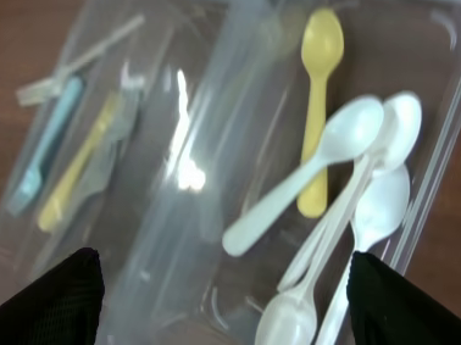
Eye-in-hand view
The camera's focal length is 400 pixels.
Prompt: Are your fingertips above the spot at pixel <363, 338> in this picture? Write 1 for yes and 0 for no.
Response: 1

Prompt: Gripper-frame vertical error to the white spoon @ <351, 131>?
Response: 1.9 in down

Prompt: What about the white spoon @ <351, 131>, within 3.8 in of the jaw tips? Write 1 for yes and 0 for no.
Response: 0

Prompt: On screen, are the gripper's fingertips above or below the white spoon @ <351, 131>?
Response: below

